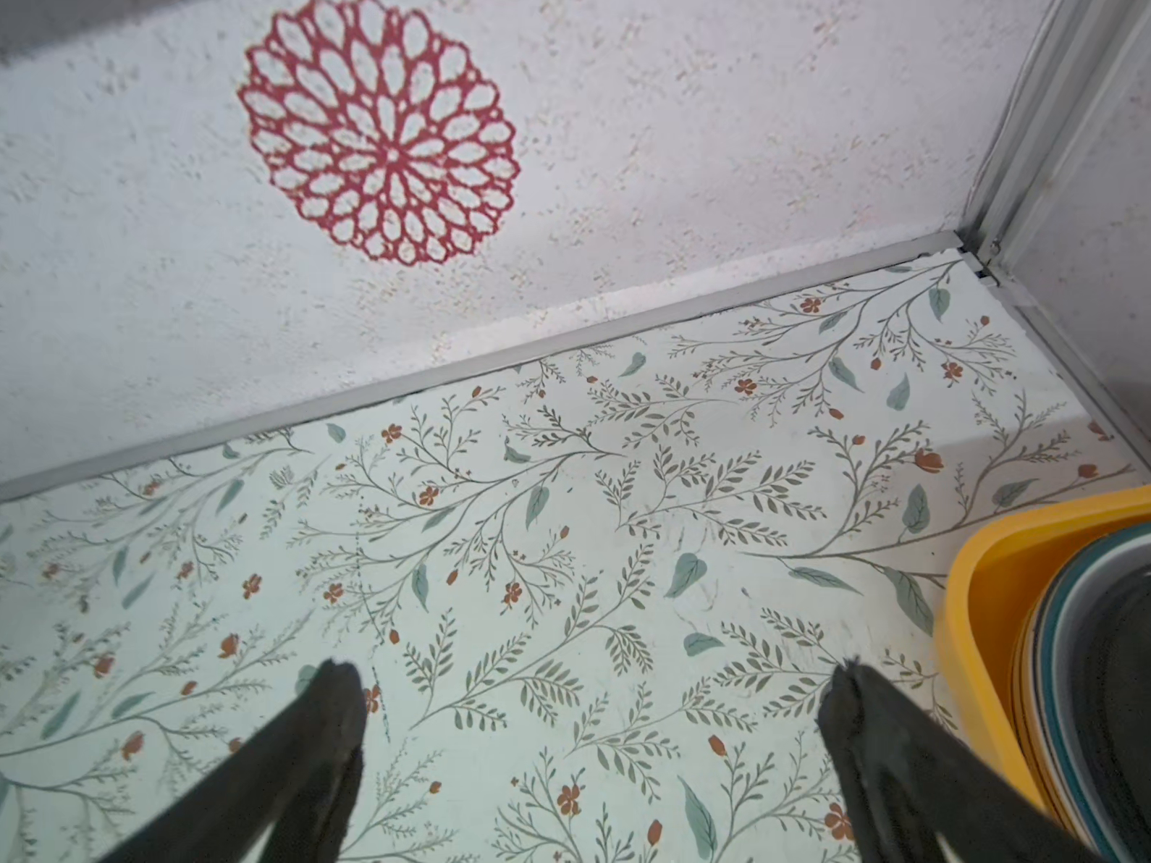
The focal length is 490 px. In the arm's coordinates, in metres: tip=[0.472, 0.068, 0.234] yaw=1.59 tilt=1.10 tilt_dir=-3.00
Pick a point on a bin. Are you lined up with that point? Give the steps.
Bin: pixel (984, 581)
Going straight down, the gripper lands at: (692, 752)
Gap right in the image ≈ 0.148 m
Gap up in the image ≈ 0.058 m
Image right, in the arm's axes = (cos(yaw), sin(yaw)) = (cos(1.59), sin(1.59)) = (-0.019, 1.000)
Image up, in the arm's axes = (-sin(yaw), cos(yaw)) = (-1.000, -0.019)
Move = gap right × image right + gap up × image up = 0.148 × (-0.019, 1.000) + 0.058 × (-1.000, -0.019) = (-0.061, 0.147) m
New position = tip + move = (0.472, 0.068) + (-0.061, 0.147) = (0.411, 0.215) m
Distance to move = √((-0.061)² + 0.147²) = 0.159 m
Lined up (within 0.02 m)? 0.159 ≥ 0.02, so no
